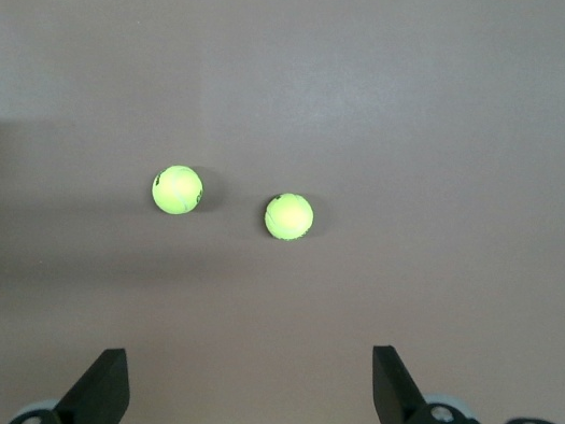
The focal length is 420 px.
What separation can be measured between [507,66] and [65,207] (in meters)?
0.677

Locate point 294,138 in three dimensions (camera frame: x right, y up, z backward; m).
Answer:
(0.017, 0.107, -0.603)

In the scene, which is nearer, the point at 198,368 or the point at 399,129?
the point at 399,129

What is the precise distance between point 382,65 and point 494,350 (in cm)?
48.7

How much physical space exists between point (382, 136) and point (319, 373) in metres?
0.386

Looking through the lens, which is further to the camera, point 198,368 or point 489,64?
point 198,368

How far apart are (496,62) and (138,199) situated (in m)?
0.559

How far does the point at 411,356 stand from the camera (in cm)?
67.3

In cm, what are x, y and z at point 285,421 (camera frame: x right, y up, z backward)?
(0.5, -34.1, -68.2)

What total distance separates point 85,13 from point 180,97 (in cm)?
16.8

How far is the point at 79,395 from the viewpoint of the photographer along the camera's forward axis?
4.70 inches

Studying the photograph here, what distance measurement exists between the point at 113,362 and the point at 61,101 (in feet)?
1.770

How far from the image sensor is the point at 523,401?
27.51 inches

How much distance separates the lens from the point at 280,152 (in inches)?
23.84

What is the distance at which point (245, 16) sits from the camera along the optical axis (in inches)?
22.43

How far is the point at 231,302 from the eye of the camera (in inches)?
25.27

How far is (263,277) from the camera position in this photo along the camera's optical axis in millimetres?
638

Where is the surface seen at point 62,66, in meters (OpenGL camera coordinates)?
(-0.305, 0.203, -0.567)

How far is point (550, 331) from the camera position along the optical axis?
679 mm

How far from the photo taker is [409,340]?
0.668m

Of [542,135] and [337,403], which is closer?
[542,135]
